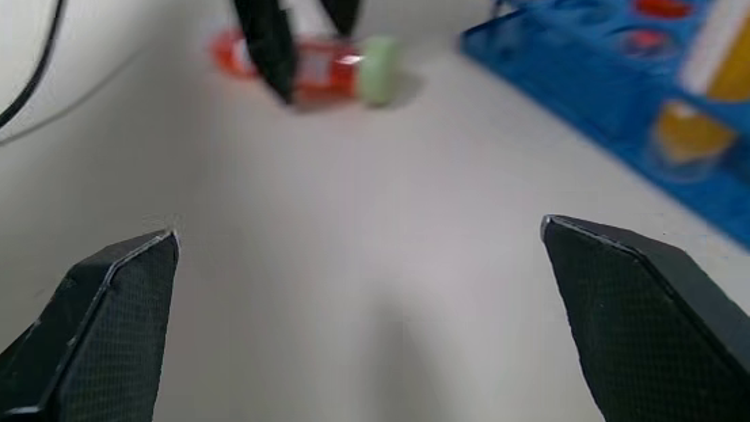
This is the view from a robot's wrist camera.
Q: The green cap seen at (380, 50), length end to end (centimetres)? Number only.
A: 3.4
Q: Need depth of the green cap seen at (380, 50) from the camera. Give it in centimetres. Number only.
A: 26.6
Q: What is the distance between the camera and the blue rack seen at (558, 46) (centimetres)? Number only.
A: 25.0
